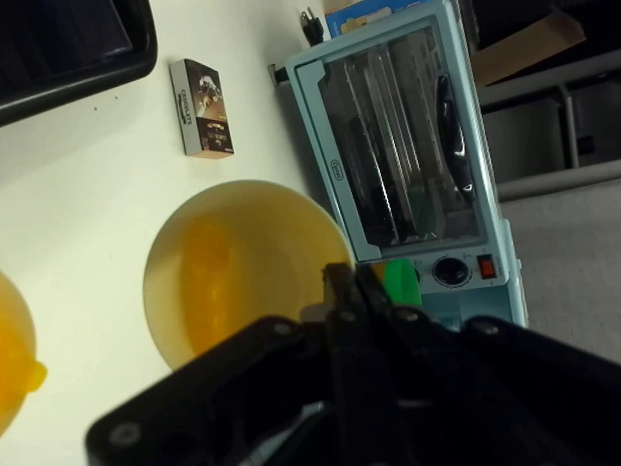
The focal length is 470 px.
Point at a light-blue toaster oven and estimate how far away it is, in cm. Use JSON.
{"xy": [400, 149], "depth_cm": 56.2}
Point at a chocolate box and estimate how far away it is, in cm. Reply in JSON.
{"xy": [206, 107], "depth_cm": 39.4}
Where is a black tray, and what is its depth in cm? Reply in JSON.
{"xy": [0, 104], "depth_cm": 22.8}
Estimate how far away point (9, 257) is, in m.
0.24
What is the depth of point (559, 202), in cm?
121.9
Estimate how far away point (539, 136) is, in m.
2.42
